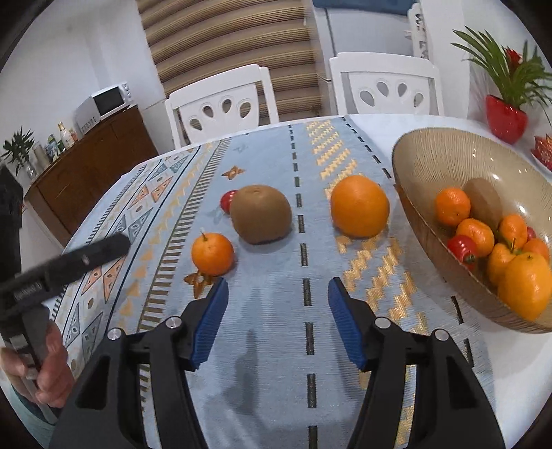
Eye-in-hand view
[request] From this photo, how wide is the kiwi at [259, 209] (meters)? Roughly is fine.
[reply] 0.06 meters.
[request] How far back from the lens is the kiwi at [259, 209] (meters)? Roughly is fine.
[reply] 0.18 meters.
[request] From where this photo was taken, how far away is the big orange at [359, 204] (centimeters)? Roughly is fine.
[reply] 17 centimeters.
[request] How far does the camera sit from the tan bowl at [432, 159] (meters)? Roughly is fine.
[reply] 0.20 meters.
